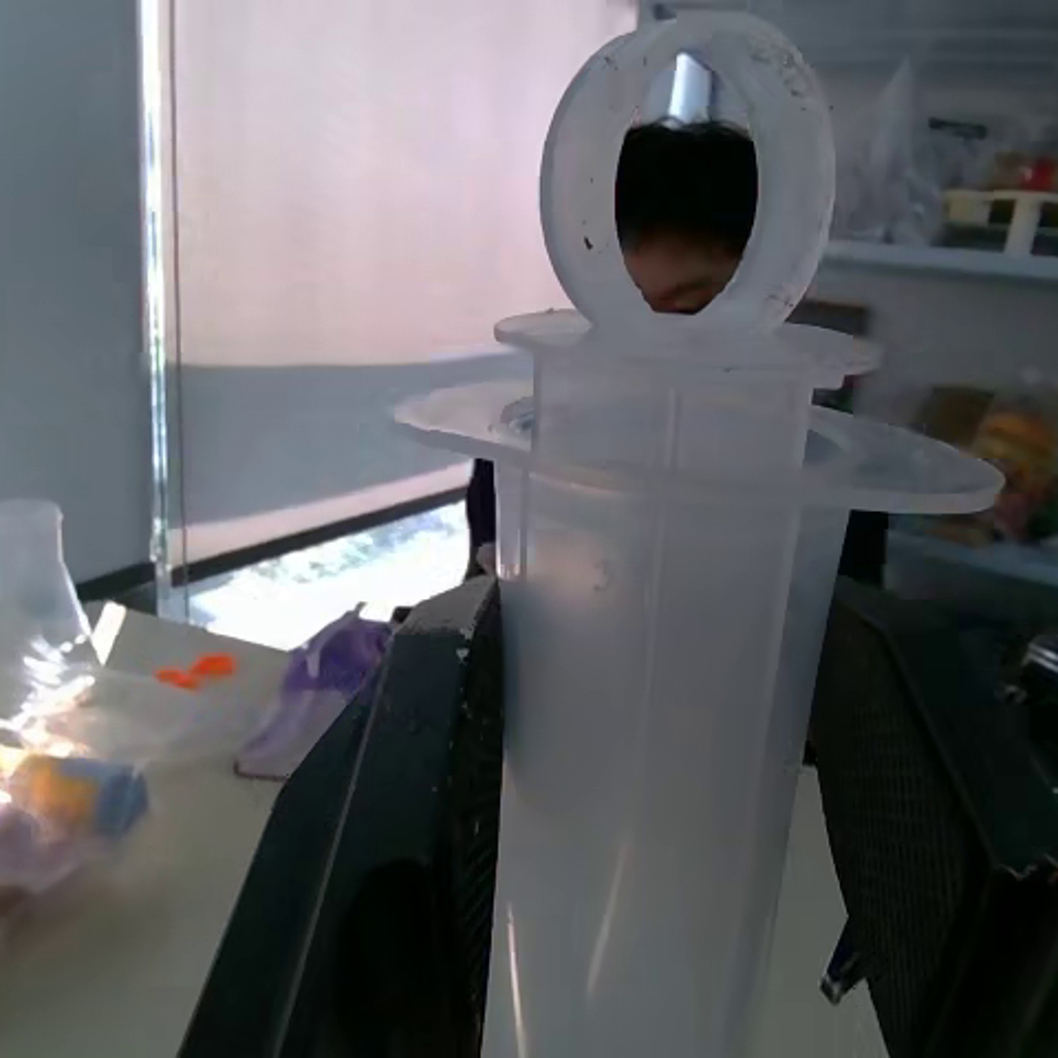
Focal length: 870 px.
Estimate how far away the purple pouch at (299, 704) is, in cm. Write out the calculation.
Real size ~ 12.5 cm
Opposite edges: (244, 774), (366, 620)
Size in the image = sqrt((366 - 244)**2 + (774 - 620)**2) = 196 px
Depth = focal length * real size / size in the image = 870 * 12.5 / 196 = 55.5 cm
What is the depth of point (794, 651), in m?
0.088
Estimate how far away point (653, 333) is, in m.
0.083
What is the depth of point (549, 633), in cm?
9.1
